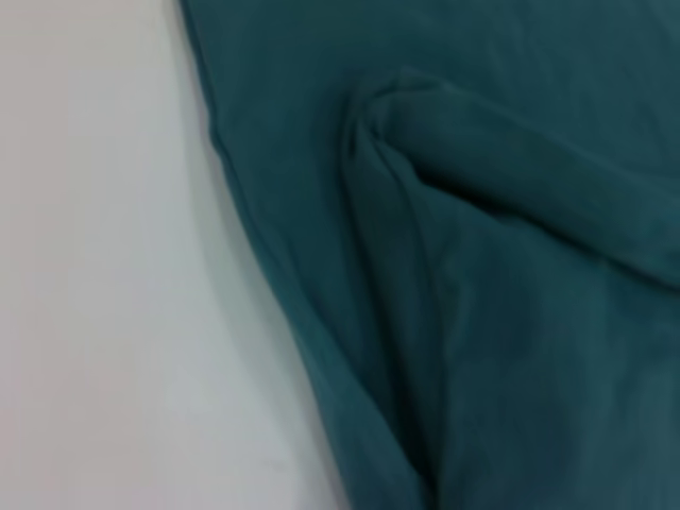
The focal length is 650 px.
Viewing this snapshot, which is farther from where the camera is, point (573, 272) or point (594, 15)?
point (594, 15)

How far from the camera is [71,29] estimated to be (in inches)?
9.40

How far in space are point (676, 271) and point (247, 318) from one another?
0.663 feet

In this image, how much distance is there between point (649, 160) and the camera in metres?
0.332

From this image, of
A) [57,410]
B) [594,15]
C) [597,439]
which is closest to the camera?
[57,410]

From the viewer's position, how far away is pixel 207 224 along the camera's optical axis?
23.0cm

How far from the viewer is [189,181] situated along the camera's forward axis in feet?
0.768

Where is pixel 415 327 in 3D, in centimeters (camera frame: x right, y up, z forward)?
(3.0, -2.5, 23.7)

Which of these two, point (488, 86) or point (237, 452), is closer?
point (237, 452)

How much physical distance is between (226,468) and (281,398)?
0.092 feet

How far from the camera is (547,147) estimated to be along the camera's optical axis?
0.275m

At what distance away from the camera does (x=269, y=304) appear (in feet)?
0.752

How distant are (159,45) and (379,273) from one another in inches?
4.79

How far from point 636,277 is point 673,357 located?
3.8 centimetres

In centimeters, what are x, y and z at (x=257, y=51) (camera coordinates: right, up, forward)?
(-3.0, 8.4, 26.3)

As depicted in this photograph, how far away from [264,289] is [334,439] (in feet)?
0.187

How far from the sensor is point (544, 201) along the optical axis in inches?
10.81

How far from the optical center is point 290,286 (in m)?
0.231

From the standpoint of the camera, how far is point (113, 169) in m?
0.225

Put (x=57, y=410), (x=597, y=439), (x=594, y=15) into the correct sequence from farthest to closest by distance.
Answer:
(x=594, y=15) > (x=597, y=439) > (x=57, y=410)

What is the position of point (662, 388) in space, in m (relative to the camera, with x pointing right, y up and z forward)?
(0.140, -0.055, 0.278)

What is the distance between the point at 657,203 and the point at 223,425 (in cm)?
20.8

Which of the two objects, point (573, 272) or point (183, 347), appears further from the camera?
point (573, 272)
